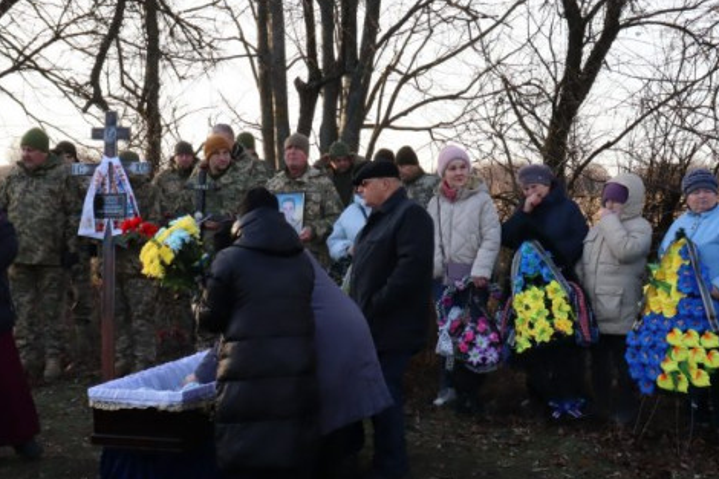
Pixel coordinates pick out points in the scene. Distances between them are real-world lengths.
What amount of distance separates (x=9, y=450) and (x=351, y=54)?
702cm

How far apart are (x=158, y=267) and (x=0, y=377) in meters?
1.68

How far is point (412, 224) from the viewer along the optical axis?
7368 mm

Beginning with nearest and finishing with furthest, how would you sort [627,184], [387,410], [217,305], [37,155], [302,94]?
[217,305] < [387,410] < [627,184] < [37,155] < [302,94]

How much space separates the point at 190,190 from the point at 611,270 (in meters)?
3.69

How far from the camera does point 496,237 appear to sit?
898cm

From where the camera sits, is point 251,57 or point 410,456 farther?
point 251,57

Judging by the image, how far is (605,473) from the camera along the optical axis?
8043 millimetres

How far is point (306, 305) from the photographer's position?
6207 millimetres

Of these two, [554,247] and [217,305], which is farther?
[554,247]

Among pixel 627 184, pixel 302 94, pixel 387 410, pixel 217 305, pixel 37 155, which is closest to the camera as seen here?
pixel 217 305

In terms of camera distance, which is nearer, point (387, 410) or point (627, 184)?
point (387, 410)

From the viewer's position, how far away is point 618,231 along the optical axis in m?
8.70

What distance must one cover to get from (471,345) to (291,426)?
10.8 ft

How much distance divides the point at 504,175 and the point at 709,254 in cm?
362

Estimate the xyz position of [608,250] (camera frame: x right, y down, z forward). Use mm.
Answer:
(1721, 76, 8785)

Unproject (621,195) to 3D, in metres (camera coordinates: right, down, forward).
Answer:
(1.82, -0.31, 8.82)

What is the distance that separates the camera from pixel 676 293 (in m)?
8.30

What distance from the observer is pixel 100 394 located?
6.60 m

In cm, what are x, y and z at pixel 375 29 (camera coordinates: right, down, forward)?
(18, -235, 1429)

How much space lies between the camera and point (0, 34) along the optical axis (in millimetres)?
15247

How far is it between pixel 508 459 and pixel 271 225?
2953 millimetres

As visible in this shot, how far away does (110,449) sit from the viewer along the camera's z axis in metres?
6.77
